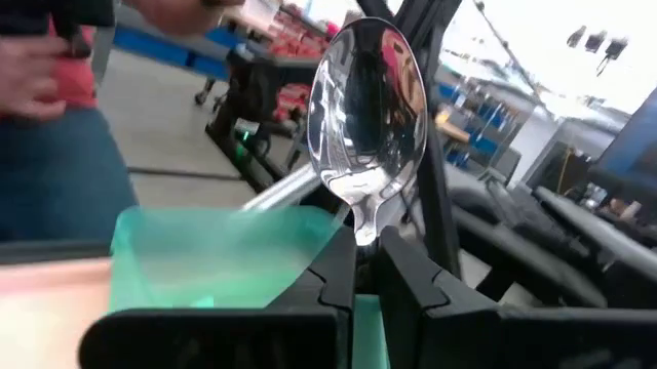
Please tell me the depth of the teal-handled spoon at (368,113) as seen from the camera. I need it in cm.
Depth: 11.1 centimetres.

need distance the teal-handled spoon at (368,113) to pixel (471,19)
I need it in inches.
Looks like 171.1 inches.

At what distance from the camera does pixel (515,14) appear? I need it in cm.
It's about 357.8 centimetres away.

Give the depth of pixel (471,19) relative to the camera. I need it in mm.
Looks like 3720 millimetres.

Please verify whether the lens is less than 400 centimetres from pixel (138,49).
yes

